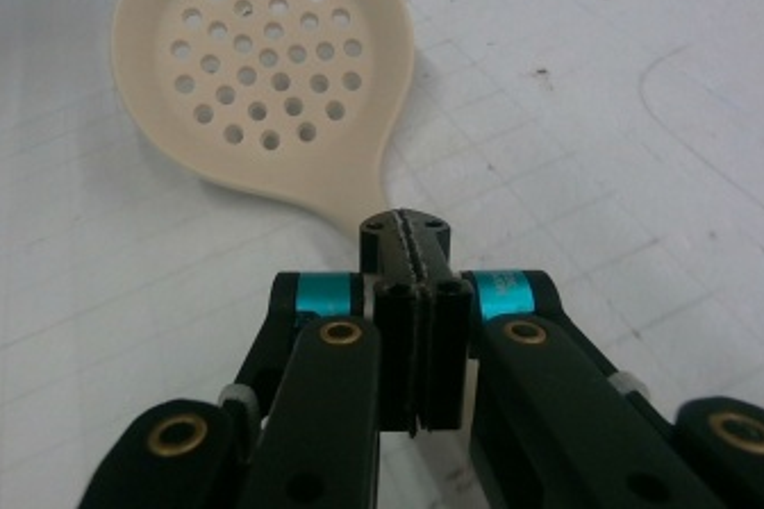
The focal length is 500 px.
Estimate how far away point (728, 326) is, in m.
0.116
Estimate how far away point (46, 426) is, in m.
0.132
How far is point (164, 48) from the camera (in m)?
0.167
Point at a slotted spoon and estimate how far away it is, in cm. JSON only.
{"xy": [264, 48], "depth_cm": 17.1}
